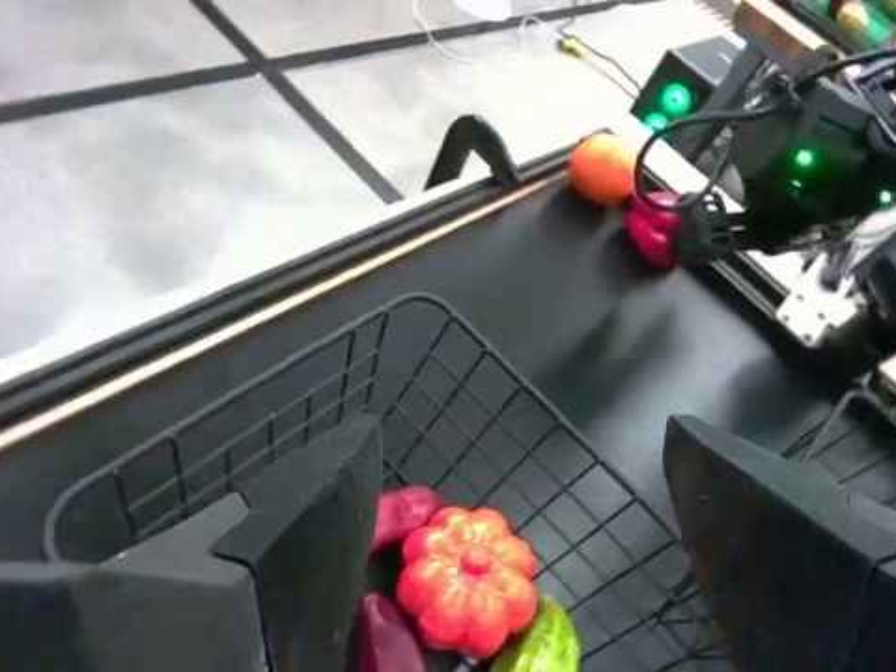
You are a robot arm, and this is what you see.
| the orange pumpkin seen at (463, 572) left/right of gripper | left |
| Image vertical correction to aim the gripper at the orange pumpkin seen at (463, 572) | down |
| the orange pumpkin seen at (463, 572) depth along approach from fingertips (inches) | 7 |
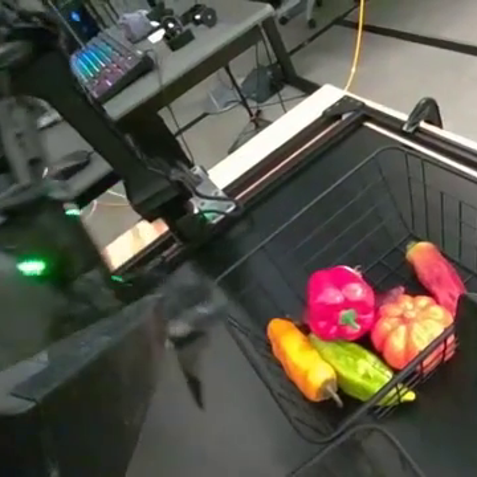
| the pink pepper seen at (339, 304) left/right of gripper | right |
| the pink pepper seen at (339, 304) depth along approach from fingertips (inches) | 11 |
